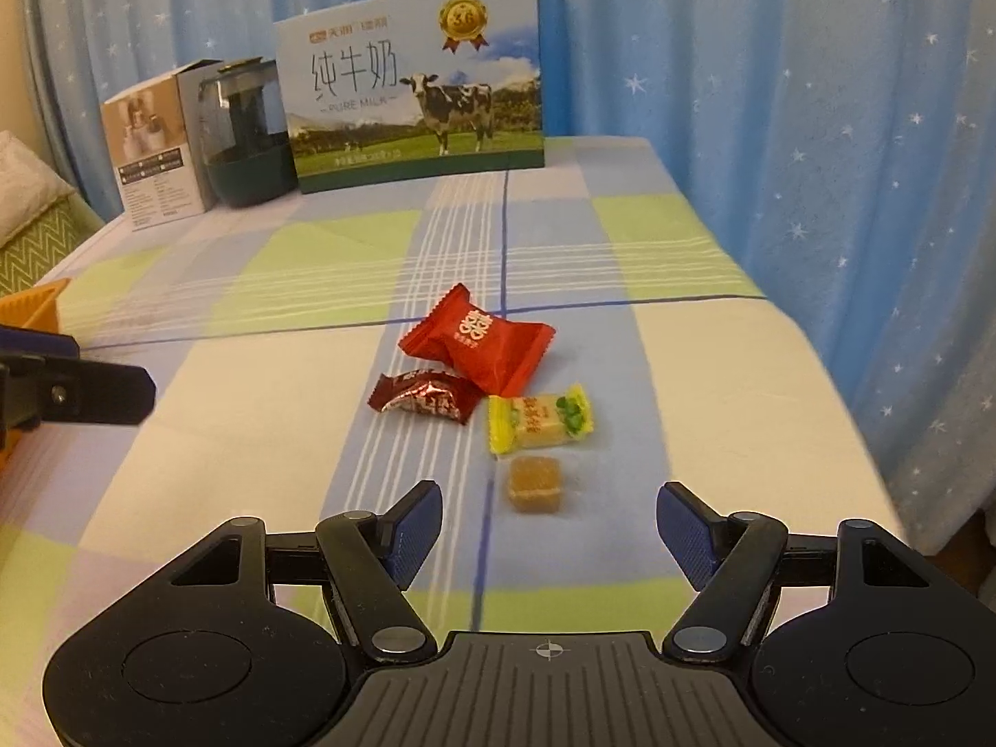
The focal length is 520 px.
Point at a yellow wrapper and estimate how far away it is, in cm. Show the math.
Location: (533, 421)
Endpoints: (488, 426), (591, 412)
Apparent span = sqrt((591 - 488)**2 + (426 - 412)**2) = 104 px
Physical span ~ 4.6 cm
Depth = focal length * physical span / apparent span = 520 * 4.6 / 104 = 23.0 cm
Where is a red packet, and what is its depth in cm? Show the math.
Location: (498, 353)
Endpoints: (427, 315), (535, 368)
Apparent span = sqrt((535 - 427)**2 + (368 - 315)**2) = 120 px
Physical span ~ 6.3 cm
Depth = focal length * physical span / apparent span = 520 * 6.3 / 120 = 27.3 cm
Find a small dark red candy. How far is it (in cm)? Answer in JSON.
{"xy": [437, 393], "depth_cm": 23.6}
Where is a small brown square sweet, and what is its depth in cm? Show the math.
Location: (533, 477)
Endpoints: (534, 455), (534, 512)
Apparent span = 512 - 455 = 57 px
Physical span ~ 2.3 cm
Depth = focal length * physical span / apparent span = 520 * 2.3 / 57 = 21.0 cm
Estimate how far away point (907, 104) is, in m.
0.511
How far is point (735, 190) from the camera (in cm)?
66.0
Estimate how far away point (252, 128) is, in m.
0.474
